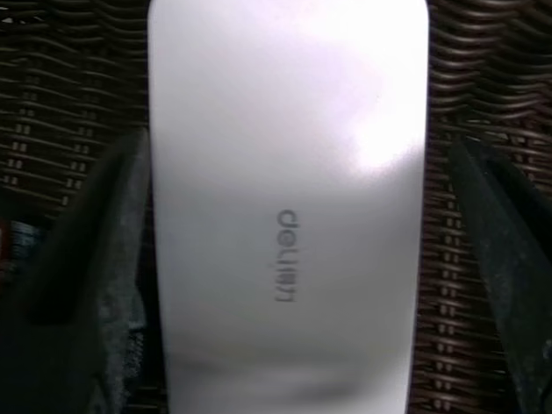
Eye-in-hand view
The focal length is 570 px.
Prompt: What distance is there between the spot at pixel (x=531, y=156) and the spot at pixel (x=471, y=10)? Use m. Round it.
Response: around 0.07 m

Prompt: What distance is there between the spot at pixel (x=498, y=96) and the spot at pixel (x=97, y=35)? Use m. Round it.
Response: around 0.13 m

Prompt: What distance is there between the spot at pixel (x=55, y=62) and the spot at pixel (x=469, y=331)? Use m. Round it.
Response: around 0.16 m

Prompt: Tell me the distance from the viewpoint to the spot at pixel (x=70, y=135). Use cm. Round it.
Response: around 19 cm

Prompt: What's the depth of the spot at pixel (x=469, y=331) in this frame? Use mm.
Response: around 188 mm

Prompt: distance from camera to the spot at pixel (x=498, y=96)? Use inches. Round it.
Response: around 7 in

